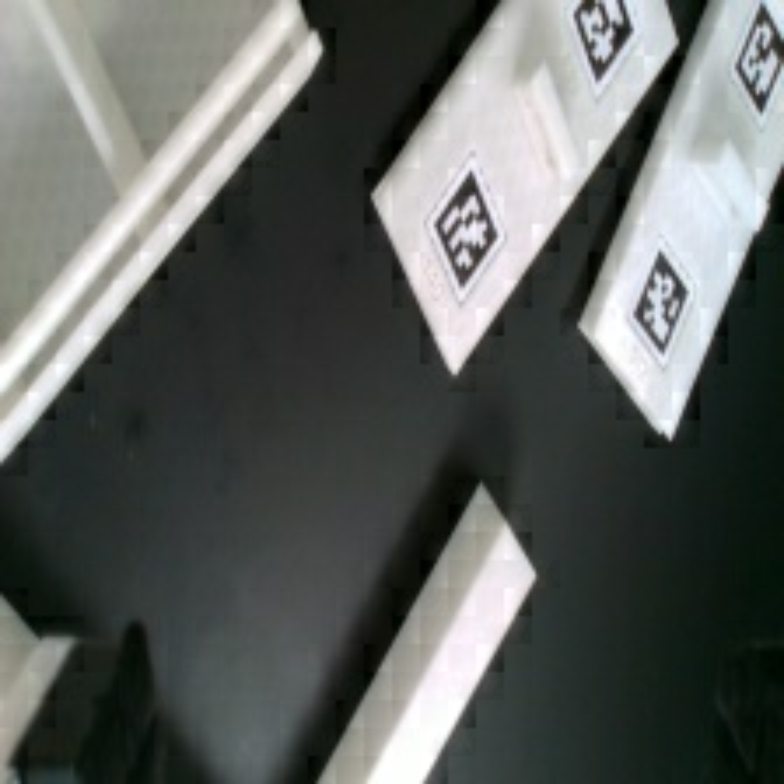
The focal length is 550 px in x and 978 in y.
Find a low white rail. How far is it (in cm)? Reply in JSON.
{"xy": [456, 649], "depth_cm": 22.9}
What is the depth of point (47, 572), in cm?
22.1
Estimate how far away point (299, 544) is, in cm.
24.2
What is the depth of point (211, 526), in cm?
23.3
